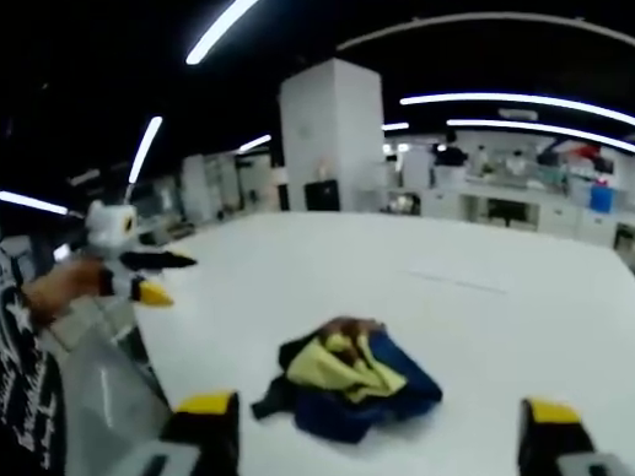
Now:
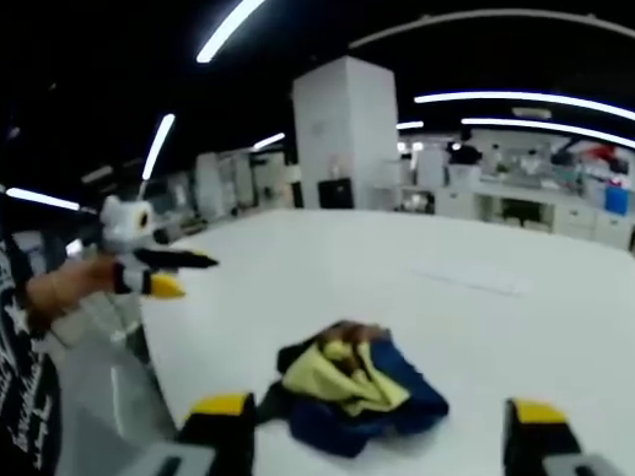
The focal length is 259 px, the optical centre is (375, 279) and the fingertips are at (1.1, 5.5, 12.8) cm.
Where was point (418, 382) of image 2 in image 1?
[413, 369]
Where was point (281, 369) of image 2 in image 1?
[283, 364]
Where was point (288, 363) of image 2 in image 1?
[290, 357]
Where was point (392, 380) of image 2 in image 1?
[390, 368]
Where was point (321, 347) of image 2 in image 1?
[322, 341]
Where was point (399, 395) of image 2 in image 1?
[397, 382]
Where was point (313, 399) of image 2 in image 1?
[318, 389]
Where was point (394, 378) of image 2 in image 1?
[391, 366]
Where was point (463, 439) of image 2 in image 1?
[458, 422]
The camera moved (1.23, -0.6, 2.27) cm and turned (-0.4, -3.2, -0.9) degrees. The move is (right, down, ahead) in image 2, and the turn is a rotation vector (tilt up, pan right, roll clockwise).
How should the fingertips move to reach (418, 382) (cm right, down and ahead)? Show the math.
In image 1: (413, 369)
Lens distortion: too large to triangulate
Depth ≈ 24.6 cm
Right of the camera ≈ 4.4 cm
Down from the camera ≈ 10.5 cm
Offset = (right, down, depth) - fingertips = (4.4, 10.5, 24.6) - (1.1, 5.5, 12.8) = (3.3, 5.0, 11.8) cm
Between the fingers? no
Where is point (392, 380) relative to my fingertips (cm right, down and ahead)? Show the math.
In image 1: (390, 368)
Lens distortion: too large to triangulate
Depth ≈ 23.8 cm
Right of the camera ≈ 1.7 cm
Down from the camera ≈ 9.9 cm
Offset = (right, down, depth) - fingertips = (1.7, 9.9, 23.8) - (1.1, 5.5, 12.8) = (0.6, 4.4, 11.0) cm
Between the fingers? no
